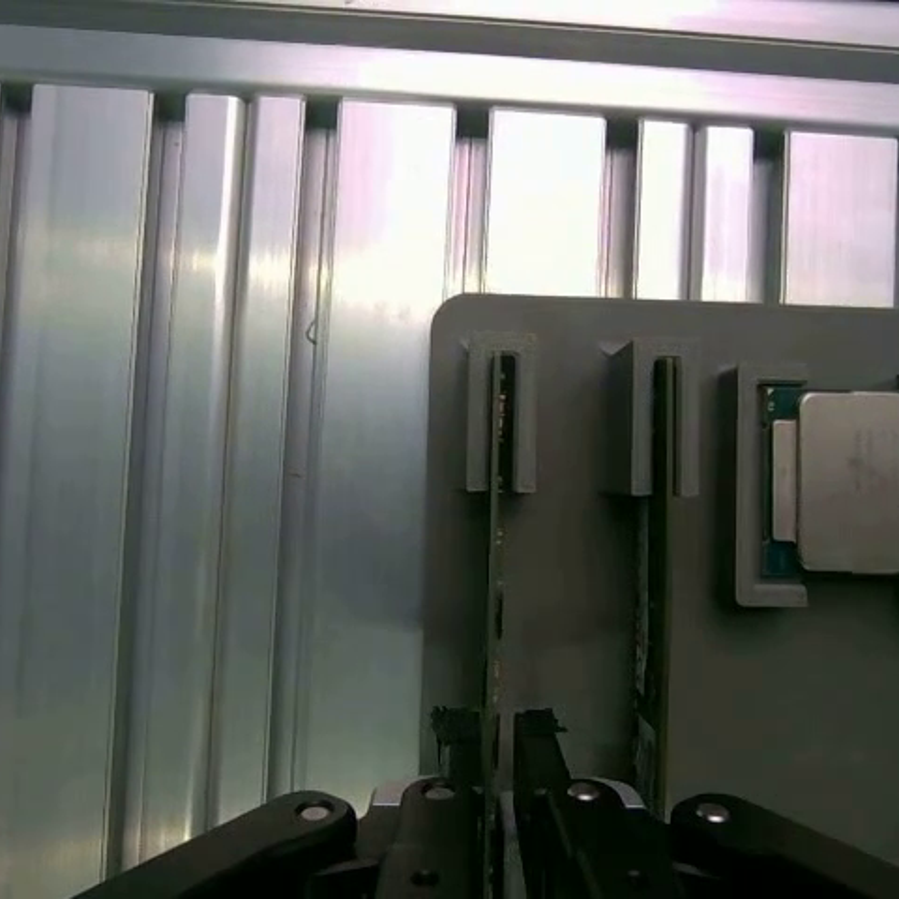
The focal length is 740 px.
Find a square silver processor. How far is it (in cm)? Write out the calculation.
Location: (871, 478)
Edges: (864, 394), (864, 574)
Apparent span = 574 − 394 = 180 px
Physical span ≈ 4.2 cm
Depth = focal length × physical span ÷ apparent span = 740 × 4.2 ÷ 180 = 17.3 cm
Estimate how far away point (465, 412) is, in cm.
16.6
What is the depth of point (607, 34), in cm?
19.6
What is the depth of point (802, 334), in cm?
18.7
